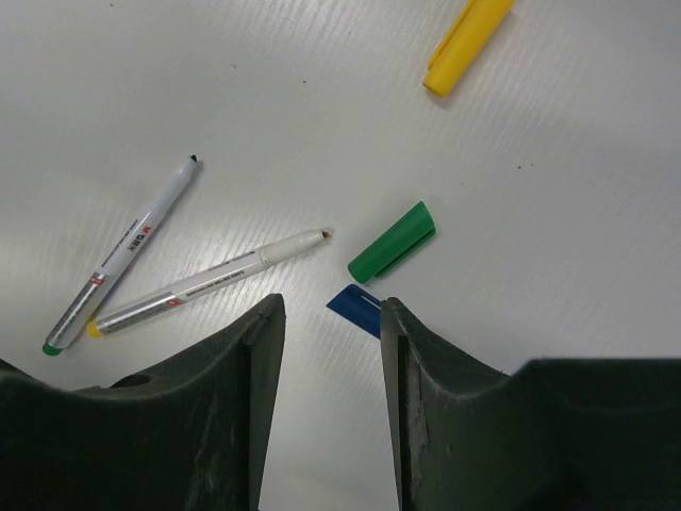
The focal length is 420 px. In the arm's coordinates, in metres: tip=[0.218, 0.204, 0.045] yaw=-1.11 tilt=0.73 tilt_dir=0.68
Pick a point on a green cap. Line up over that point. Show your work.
Green cap: at (392, 243)
Where the gripper would land: (353, 281)
Error right in the picture ≈ 0.015 m
Error up in the picture ≈ 0.017 m
Picture right, in the arm's axes = (cos(yaw), sin(yaw)) = (cos(-1.11), sin(-1.11)) = (0.445, -0.896)
Picture up, in the arm's axes = (-sin(yaw), cos(yaw)) = (0.896, 0.445)
Move = error right · picture right + error up · picture up = 0.015 · (0.445, -0.896) + 0.017 · (0.896, 0.445) = (0.022, -0.006) m
New position = tip + move = (0.218, 0.204) + (0.022, -0.006) = (0.240, 0.198) m
Distance to move = √(0.022² + (-0.006)²) = 0.023 m
Lined up before moving (within 0.02 m)? 0.023 ≥ 0.02, so no
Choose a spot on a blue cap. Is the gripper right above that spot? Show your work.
Blue cap: at (353, 306)
Where the gripper would land: (353, 281)
Error right in the picture ≈ 0.000 m
Error up in the picture ≈ -0.011 m
Picture right, in the arm's axes = (cos(yaw), sin(yaw)) = (cos(-1.11), sin(-1.11)) = (0.445, -0.896)
Picture up, in the arm's axes = (-sin(yaw), cos(yaw)) = (0.896, 0.445)
Move = error right · picture right + error up · picture up = 0.000 · (0.445, -0.896) + (-0.011) · (0.896, 0.445) = (-0.010, -0.005) m
New position = tip + move = (0.218, 0.204) + (-0.010, -0.005) = (0.208, 0.199) m
Distance to move = √((-0.010)² + (-0.005)²) = 0.011 m
Lined up (within 0.02 m)? 0.011 < 0.02, so yes
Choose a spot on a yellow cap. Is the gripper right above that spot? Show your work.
Yellow cap: at (468, 43)
Where the gripper would land: (353, 281)
Error right in the picture ≈ 0.041 m
Error up in the picture ≈ 0.092 m
Picture right, in the arm's axes = (cos(yaw), sin(yaw)) = (cos(-1.11), sin(-1.11)) = (0.445, -0.896)
Picture up, in the arm's axes = (-sin(yaw), cos(yaw)) = (0.896, 0.445)
Move = error right · picture right + error up · picture up = 0.041 · (0.445, -0.896) + 0.092 · (0.896, 0.445) = (0.101, 0.004) m
New position = tip + move = (0.218, 0.204) + (0.101, 0.004) = (0.319, 0.208) m
Distance to move = √(0.101² + 0.004²) = 0.101 m
Lined up (within 0.02 m)? 0.101 ≥ 0.02, so no
